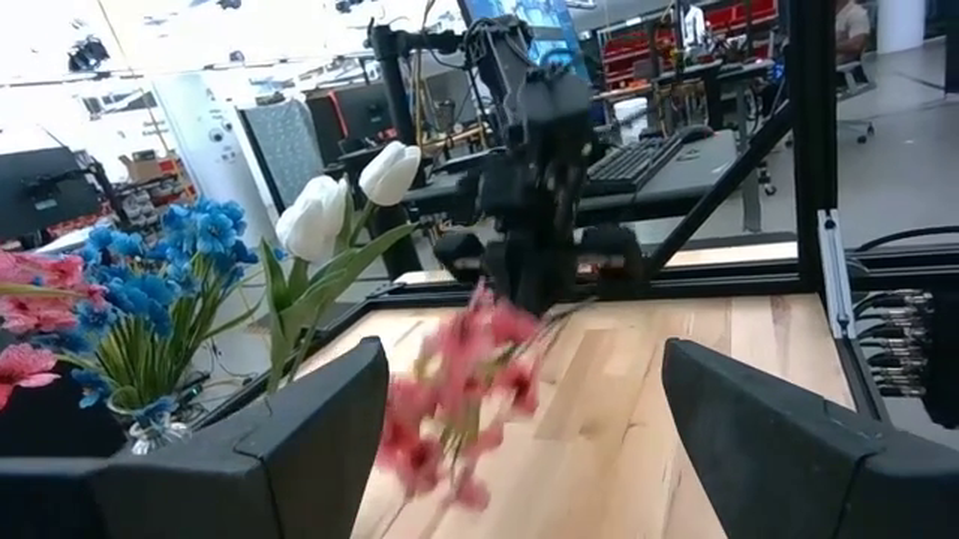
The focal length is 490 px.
- Relative to my fingertips, how far to the side is the white flower near (387,174) (inches)? Leave out the unit. Use signs: + is right.
= -3.1
- Measured only along the gripper's pointing direction, how far away from the fingertips is the blue blossom near (215,234) (inches)? Leave out the unit.
= 12.1
- Relative to my gripper, is the blue blossom near (215,234) on the left or the right?
= left
- Given the gripper's current pointing direction, how far ahead of the fingertips is the white flower near (387,174) (inches)? Leave out the unit.
= 9.5
